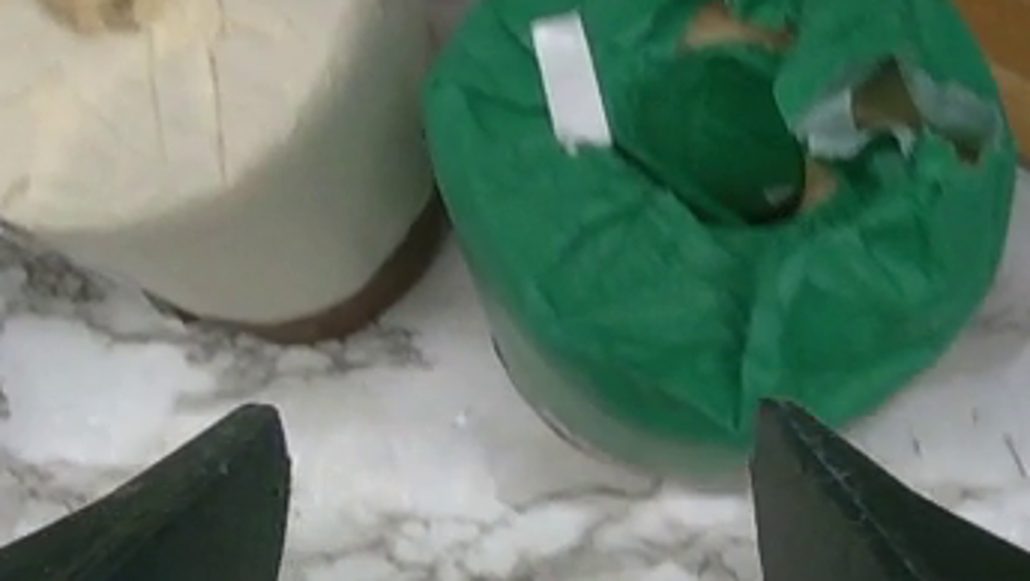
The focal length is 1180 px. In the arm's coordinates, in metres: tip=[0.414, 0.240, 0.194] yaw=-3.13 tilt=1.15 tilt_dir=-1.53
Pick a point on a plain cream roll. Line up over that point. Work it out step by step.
Plain cream roll: at (151, 19)
Spot straight below the gripper: (585, 529)
Gap right in the image ≈ -0.079 m
Gap up in the image ≈ 0.093 m
Image right, in the arm's axes = (cos(yaw), sin(yaw)) = (cos(-3.13), sin(-3.13)) = (-1.000, -0.012)
Image up, in the arm's axes = (-sin(yaw), cos(yaw)) = (0.012, -1.000)
Move = gap right × image right + gap up × image up = -0.079 × (-1.000, -0.012) + 0.093 × (0.012, -1.000) = (0.080, -0.092) m
Goal = tip + move = (0.414, 0.240) + (0.080, -0.092) = (0.494, 0.148) m
Distance to move = √(0.080² + (-0.092)²) = 0.122 m
Lined up before the move (within 0.02 m)? 0.122 ≥ 0.02, so no
